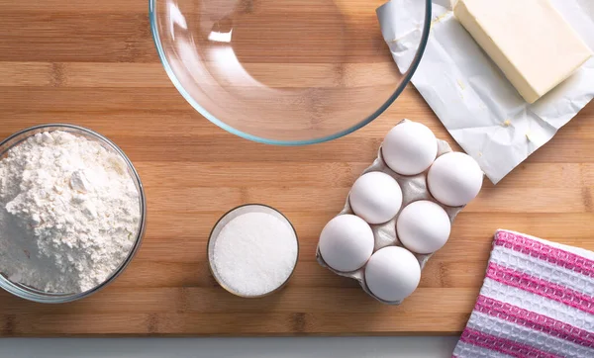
**What is the true length of the egg carton located at (389, 228), not its size in pixels? Tell me briefly.**
I'd guess 13.4 cm.

**What is the distance between the camera and the egg carton located at (389, 228)? Tell me briefly.**
Roughly 71.0 cm from the viewpoint.

**the egg carton located at (389, 228), width
Tell me briefly.**
8.4 cm

**the white egg located at (392, 273), width
Tell me briefly.**
Something like 4.4 cm.

